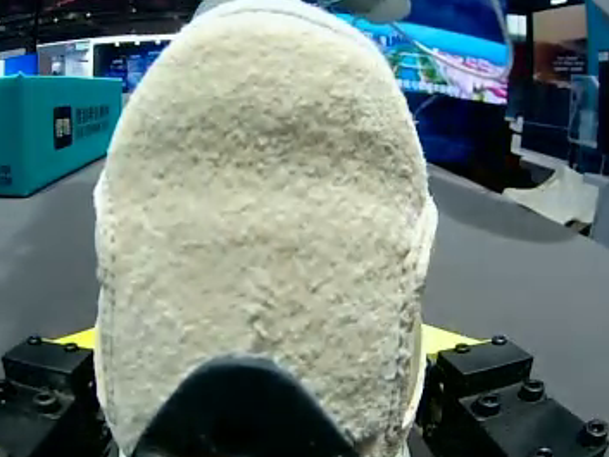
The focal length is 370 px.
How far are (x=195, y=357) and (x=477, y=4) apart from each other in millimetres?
2792

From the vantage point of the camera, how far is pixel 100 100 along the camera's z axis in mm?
513

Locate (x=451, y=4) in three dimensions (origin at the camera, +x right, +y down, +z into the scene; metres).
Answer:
(1.020, -1.475, 1.980)

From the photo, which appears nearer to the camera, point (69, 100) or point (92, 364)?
point (92, 364)

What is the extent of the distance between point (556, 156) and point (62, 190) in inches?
204.42

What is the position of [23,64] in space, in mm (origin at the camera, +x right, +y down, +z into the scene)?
(-4063, -2272, 3713)

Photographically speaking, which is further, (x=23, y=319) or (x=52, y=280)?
(x=52, y=280)

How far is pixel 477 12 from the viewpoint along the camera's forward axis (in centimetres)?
202.4

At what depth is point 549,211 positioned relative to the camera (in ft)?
5.301

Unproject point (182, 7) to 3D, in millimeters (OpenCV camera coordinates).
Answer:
(-1708, -3084, 4249)

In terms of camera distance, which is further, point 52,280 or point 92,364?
point 52,280

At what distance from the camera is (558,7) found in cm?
332.6

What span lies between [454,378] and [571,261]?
27.0 centimetres

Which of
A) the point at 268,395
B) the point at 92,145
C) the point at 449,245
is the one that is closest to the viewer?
the point at 268,395

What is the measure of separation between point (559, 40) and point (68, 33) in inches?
270.50

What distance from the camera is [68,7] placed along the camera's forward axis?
3.724 metres

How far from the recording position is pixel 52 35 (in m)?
3.808

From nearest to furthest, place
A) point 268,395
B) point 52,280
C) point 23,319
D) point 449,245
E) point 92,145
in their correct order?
point 268,395
point 23,319
point 52,280
point 449,245
point 92,145

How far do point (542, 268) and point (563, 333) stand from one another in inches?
3.75

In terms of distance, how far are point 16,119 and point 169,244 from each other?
15.59 inches

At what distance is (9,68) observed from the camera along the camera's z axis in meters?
3.653

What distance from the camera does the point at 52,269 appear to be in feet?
0.653

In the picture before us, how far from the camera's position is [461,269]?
0.800 ft
